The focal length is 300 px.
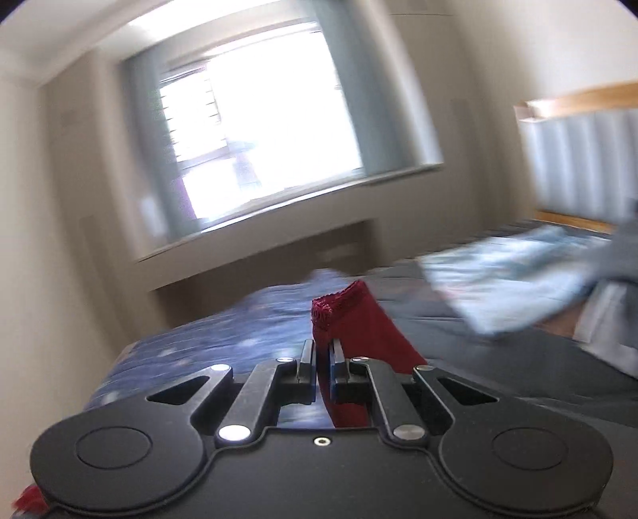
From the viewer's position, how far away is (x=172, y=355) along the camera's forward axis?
2.977 feet

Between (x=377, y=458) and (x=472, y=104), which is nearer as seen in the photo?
(x=377, y=458)

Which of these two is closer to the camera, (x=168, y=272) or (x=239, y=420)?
(x=239, y=420)

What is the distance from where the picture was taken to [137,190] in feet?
5.609

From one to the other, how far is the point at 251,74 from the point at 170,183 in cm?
106.0

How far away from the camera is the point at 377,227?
1.661 metres

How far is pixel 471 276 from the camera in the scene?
82.1cm

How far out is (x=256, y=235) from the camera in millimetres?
1605

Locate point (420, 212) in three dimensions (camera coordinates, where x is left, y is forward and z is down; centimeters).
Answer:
(-56.8, 166.2, -36.6)

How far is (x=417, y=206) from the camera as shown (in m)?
1.652

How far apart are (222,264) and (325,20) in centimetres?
198.8

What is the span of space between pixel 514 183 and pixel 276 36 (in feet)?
6.950

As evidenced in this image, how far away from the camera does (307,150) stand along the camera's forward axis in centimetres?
204.6

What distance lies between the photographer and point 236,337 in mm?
909

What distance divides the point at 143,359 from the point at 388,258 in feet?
4.489

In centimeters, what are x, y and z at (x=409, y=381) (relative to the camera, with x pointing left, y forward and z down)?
(-2.7, 8.6, 3.3)

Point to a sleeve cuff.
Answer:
(351, 315)
